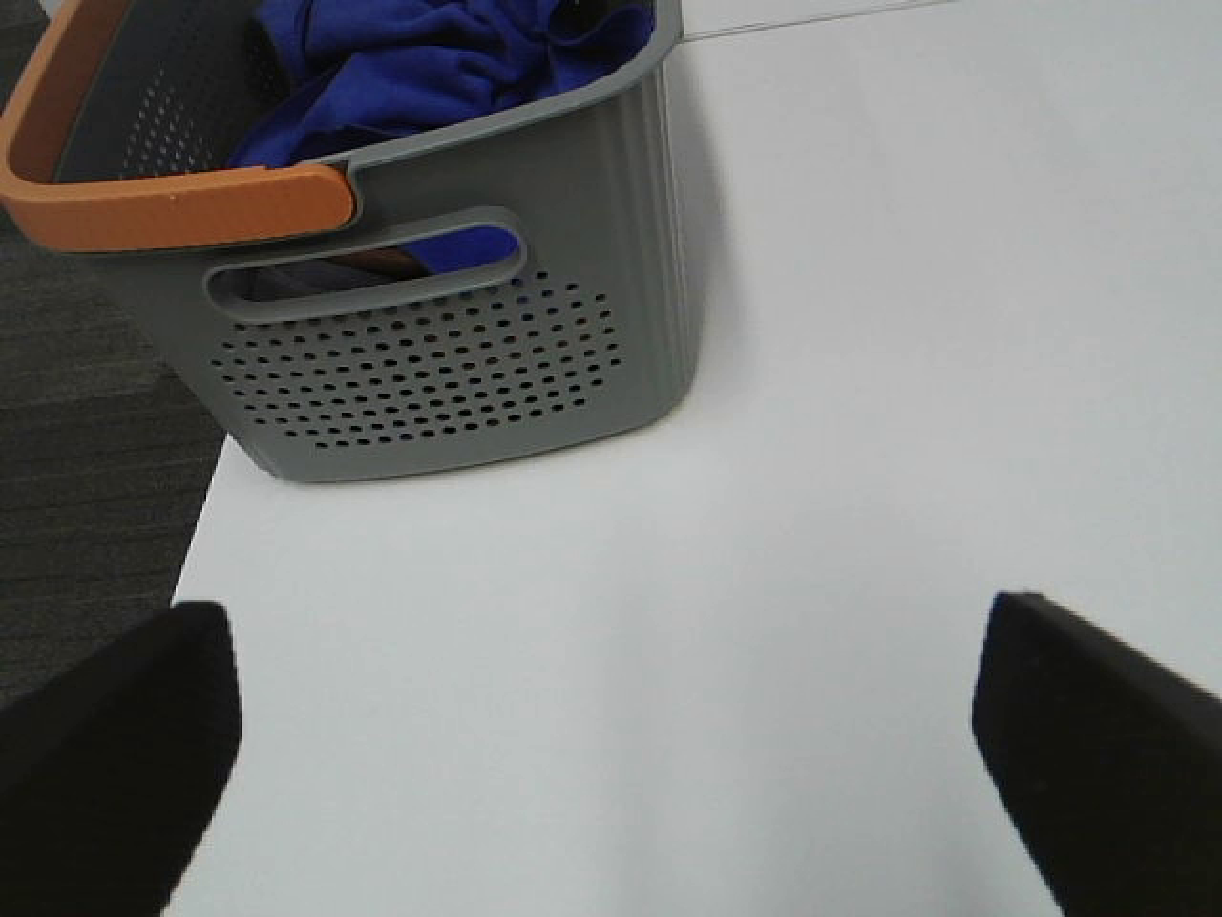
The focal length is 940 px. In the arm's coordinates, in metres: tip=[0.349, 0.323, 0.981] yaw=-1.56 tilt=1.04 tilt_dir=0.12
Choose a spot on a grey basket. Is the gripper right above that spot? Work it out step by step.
Grey basket: at (480, 344)
Spot straight below the gripper: below the image
Error right in the image ≈ -0.079 m
Error up in the image ≈ 0.216 m
Image right, in the arm's axes = (cos(yaw), sin(yaw)) = (cos(-1.56), sin(-1.56)) = (0.011, -1.000)
Image up, in the arm's axes = (-sin(yaw), cos(yaw)) = (1.000, 0.011)
Move = error right × image right + error up × image up = -0.079 × (0.011, -1.000) + 0.216 × (1.000, 0.011) = (0.215, 0.081) m
Goal = tip + move = (0.349, 0.323) + (0.215, 0.081) = (0.564, 0.404) m
Distance to move = √(0.215² + 0.081²) = 0.230 m
Lined up (within 0.02 m)? 0.230 ≥ 0.02, so no
